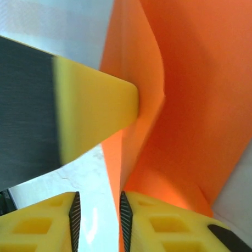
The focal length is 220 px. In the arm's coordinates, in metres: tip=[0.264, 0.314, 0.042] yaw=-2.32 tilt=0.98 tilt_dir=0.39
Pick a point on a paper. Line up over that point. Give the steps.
Paper: at (198, 99)
Spot straight below the gripper: (151, 183)
Gap right in the picture ≈ 0.024 m
Gap up in the picture ≈ 0.043 m
Picture right, in the arm's axes = (cos(yaw), sin(yaw)) = (cos(-2.32), sin(-2.32)) = (-0.681, -0.732)
Picture up, in the arm's axes = (-sin(yaw), cos(yaw)) = (0.732, -0.681)
Move = gap right · picture right + gap up · picture up = 0.024 · (-0.681, -0.732) + 0.043 · (0.732, -0.681) = (0.015, -0.047) m
Goal = tip + move = (0.264, 0.314) + (0.015, -0.047) = (0.279, 0.267) m
Length of the move = √(0.015² + (-0.047)²) = 0.049 m
Lined up to begin with (within 0.02 m)? 0.049 ≥ 0.02, so no
